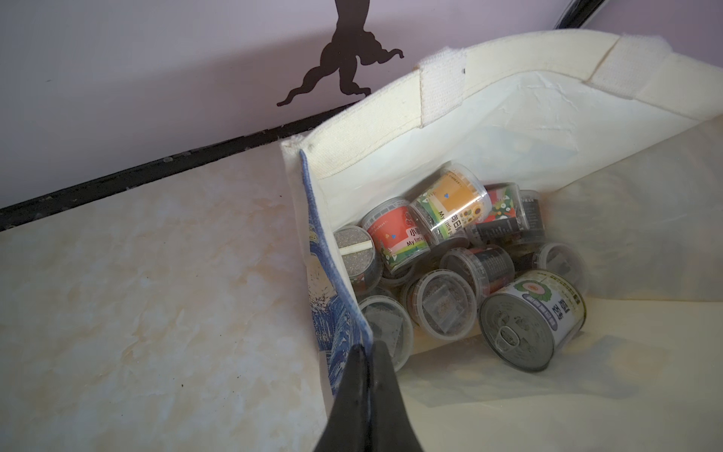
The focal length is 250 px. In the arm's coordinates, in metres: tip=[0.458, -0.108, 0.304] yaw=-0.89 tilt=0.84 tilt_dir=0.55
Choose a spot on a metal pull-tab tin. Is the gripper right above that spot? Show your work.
Metal pull-tab tin: pixel (531, 324)
Where the gripper would land: (335, 330)
Error right in the image: about 0.187 m
Error up in the image: about 0.008 m
Image right, in the arm's axes = (cos(yaw), sin(yaw)) = (cos(-0.89), sin(-0.89)) = (0.629, -0.777)
Image up, in the arm's axes = (-sin(yaw), cos(yaw)) = (0.777, 0.629)
Move = error right * image right + error up * image up = 0.187 * (0.629, -0.777) + 0.008 * (0.777, 0.629) = (0.124, -0.140) m
New position = tip + move = (0.458, -0.108) + (0.124, -0.140) = (0.582, -0.248) m
Length of the move = sqrt(0.124^2 + (-0.140)^2) = 0.187 m
Lined up (within 0.02 m)? 0.187 >= 0.02, so no
